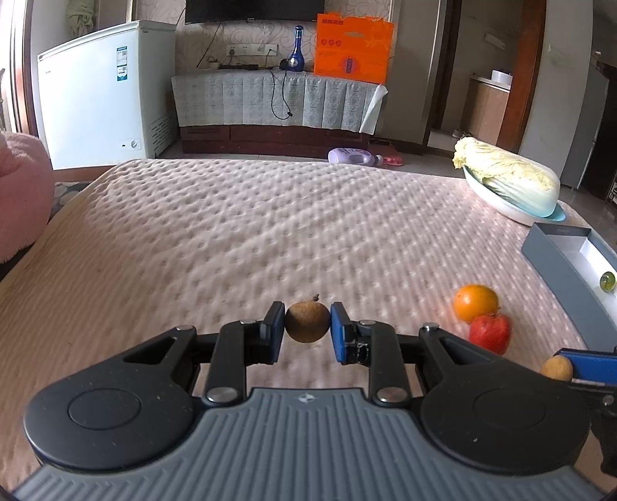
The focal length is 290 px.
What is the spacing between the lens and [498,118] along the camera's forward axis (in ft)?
7.586

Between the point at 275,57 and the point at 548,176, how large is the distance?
6.026 feet

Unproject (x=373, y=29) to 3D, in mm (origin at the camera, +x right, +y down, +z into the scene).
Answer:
(341, -1111, 1181)

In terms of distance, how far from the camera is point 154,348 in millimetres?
82

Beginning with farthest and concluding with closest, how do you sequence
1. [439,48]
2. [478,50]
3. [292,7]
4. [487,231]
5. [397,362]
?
[478,50], [439,48], [292,7], [487,231], [397,362]

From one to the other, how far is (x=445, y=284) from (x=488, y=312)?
5.9 centimetres

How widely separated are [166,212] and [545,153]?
3.144m

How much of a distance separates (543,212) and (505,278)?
0.687 ft

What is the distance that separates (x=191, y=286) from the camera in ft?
0.683

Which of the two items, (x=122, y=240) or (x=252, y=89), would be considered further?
(x=252, y=89)

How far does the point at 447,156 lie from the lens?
222.3cm

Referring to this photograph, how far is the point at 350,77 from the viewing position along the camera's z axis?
1.405 metres

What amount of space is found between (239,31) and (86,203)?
1851 millimetres

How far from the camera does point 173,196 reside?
310 millimetres

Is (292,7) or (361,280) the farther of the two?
(292,7)

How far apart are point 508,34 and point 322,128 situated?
3.140 meters

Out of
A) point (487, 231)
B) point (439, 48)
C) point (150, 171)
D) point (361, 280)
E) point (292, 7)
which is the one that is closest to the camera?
point (361, 280)

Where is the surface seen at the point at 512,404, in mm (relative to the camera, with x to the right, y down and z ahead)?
(49, 39, 48)

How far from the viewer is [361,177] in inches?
15.36

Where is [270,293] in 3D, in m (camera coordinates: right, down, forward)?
(-0.028, 0.039, 0.212)

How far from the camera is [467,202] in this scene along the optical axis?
1.225ft

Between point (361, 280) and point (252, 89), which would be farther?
point (252, 89)

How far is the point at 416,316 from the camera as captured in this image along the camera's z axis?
0.204 metres
